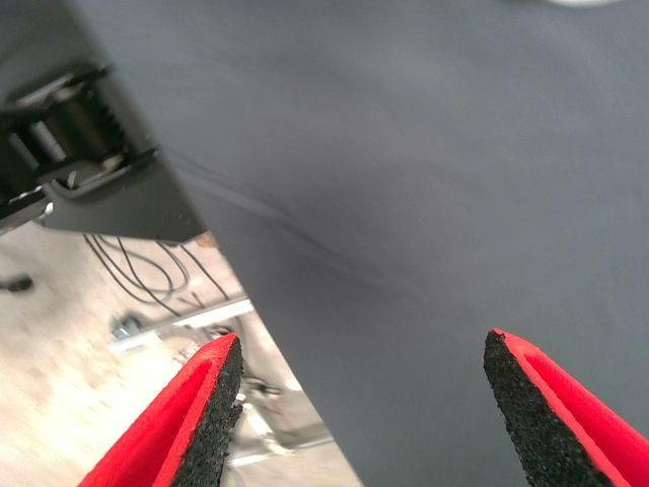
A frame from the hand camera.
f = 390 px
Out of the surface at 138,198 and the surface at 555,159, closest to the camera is the surface at 555,159.
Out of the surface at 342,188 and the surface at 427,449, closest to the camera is the surface at 342,188.
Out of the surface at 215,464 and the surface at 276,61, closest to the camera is the surface at 215,464.
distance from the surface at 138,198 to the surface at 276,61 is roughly 78.0 cm
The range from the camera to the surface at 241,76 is 24.5 cm.
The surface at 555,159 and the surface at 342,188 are 14.7 cm apart.
